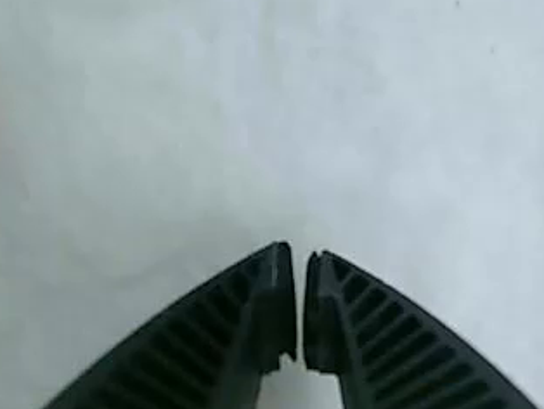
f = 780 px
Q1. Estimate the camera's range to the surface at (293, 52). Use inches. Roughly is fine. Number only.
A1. 5

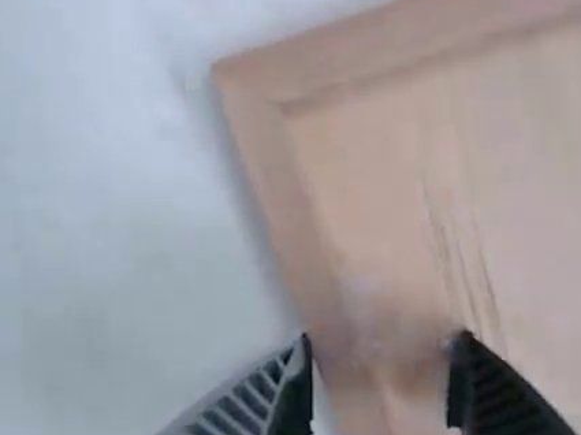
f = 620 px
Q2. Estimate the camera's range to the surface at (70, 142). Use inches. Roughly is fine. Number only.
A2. 5

